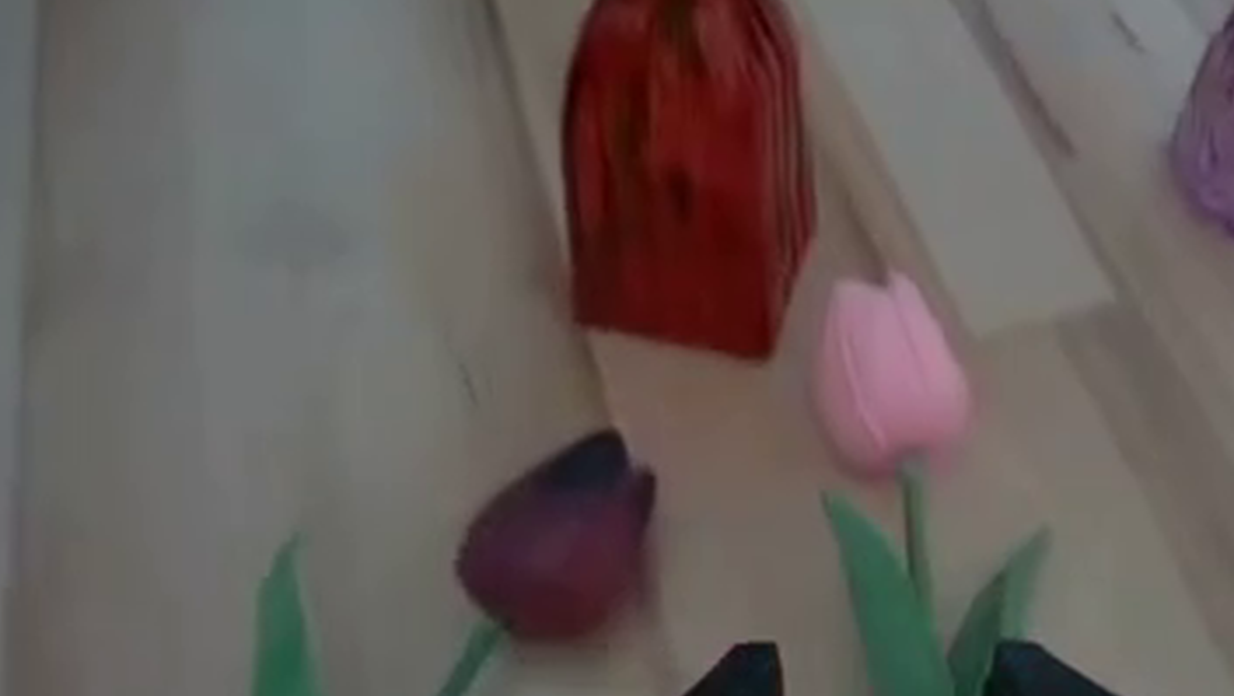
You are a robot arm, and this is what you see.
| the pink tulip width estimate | 3.2 cm |
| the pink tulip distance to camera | 25.3 cm |
